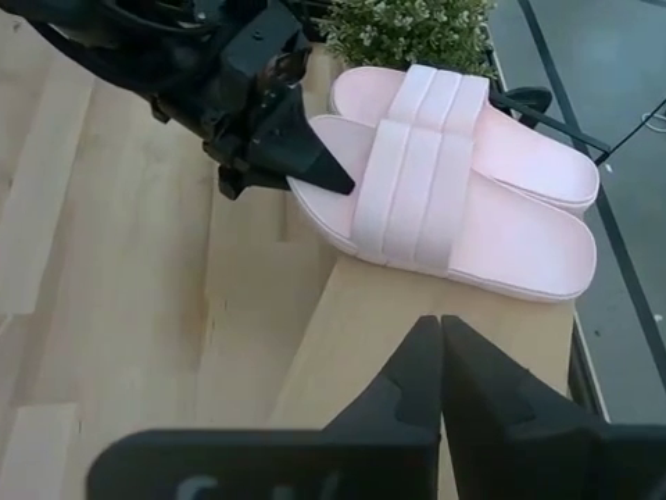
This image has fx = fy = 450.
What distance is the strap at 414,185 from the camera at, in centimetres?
Approximately 31.1 centimetres.
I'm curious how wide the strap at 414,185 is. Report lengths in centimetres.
Approximately 7.1 centimetres.
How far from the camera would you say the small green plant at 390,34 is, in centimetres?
Approximately 44.8 centimetres.
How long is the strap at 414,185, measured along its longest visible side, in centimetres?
Approximately 10.3 centimetres.
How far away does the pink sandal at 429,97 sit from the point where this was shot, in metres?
Approximately 0.361 metres.
